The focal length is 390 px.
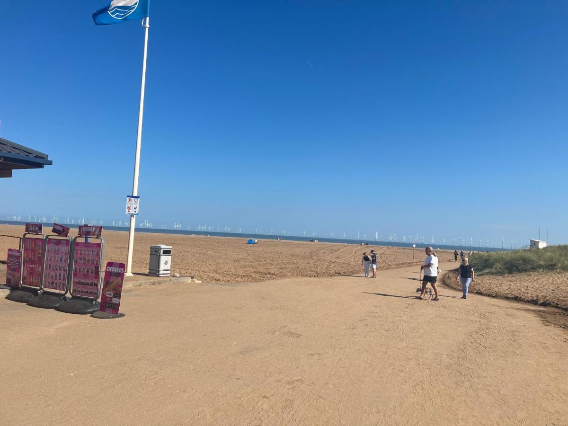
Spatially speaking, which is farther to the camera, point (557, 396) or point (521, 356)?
point (521, 356)

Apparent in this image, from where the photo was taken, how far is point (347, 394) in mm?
4703

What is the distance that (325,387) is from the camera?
16.1ft

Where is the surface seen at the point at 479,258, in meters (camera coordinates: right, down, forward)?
(16.29, 3.80, 32.59)

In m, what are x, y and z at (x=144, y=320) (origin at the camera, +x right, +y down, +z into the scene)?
(-2.84, 2.19, 7.96)

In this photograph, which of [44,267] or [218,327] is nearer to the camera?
[218,327]

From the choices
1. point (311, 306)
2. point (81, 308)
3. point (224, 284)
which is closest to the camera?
point (81, 308)

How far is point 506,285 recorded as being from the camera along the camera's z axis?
749 inches

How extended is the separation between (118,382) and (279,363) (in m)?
2.20

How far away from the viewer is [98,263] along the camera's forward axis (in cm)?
841

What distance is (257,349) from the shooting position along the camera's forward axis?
6.40 meters

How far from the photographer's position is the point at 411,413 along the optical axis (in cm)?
431

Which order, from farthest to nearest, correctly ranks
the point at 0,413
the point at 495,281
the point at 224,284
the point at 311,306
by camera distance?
the point at 495,281
the point at 224,284
the point at 311,306
the point at 0,413

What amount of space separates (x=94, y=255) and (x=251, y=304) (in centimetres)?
411

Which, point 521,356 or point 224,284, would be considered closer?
point 521,356

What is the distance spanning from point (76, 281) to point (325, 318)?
569 centimetres

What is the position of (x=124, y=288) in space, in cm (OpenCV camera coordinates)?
(-475, 227, 1168)

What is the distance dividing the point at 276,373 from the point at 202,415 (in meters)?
1.51

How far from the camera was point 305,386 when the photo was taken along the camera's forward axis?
4.89 metres

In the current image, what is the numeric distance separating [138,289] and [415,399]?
9245 millimetres

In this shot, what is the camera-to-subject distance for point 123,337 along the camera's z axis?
6656 mm

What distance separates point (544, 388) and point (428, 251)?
7.33m

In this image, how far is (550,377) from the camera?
5.82 meters
